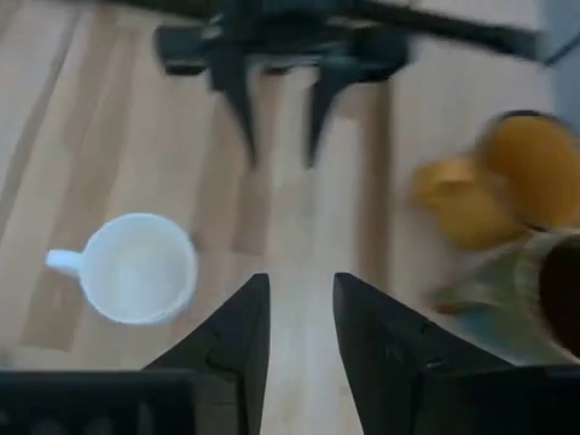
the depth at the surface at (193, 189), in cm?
42.0 centimetres.
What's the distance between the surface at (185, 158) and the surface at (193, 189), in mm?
37 millimetres.
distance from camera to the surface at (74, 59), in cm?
44.0 centimetres.
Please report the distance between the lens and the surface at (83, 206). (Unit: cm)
38.9 centimetres.
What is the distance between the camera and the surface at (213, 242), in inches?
16.0 inches.
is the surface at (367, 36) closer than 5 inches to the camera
No.
